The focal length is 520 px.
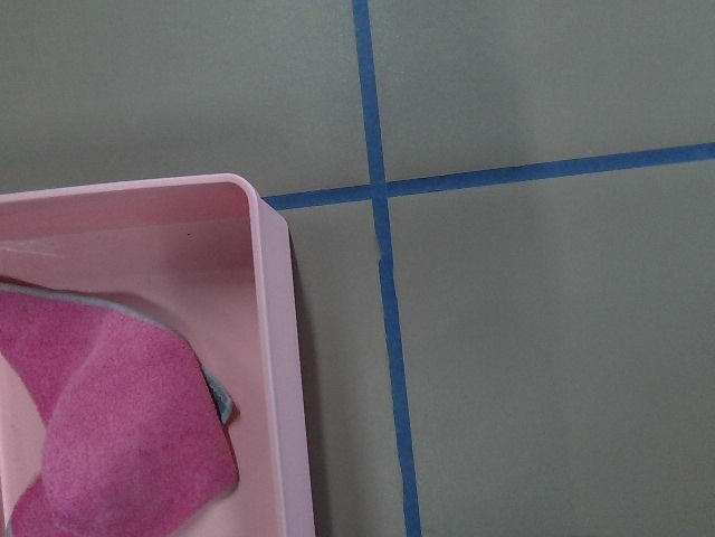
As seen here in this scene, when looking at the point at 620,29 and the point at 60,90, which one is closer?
the point at 620,29

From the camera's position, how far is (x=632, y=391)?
0.334m

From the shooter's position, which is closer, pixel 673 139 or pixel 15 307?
pixel 673 139

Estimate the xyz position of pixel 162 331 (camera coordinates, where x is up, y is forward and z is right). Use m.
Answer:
(-0.043, 0.344, -0.131)

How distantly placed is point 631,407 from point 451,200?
0.583 feet

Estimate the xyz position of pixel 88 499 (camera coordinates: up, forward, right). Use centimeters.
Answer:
(-13.9, 30.7, -16.1)

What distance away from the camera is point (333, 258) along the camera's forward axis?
0.348 m

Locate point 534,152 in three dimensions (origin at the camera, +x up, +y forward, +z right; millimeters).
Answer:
(74, 337, 114)

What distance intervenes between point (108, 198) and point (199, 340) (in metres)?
0.125

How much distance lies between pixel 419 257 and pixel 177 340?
171 mm

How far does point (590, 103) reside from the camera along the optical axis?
333 millimetres

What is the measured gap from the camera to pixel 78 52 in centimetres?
36.2

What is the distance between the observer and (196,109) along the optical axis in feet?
1.164

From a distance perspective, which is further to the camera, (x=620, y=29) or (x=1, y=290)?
(x=1, y=290)

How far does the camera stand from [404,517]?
0.347 m

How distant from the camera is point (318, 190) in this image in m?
0.349

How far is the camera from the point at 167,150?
1.172 feet

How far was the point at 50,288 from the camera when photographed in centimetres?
36.6

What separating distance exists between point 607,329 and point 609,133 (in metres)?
0.126

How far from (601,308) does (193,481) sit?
29.1cm

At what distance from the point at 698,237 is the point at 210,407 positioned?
33.6 cm
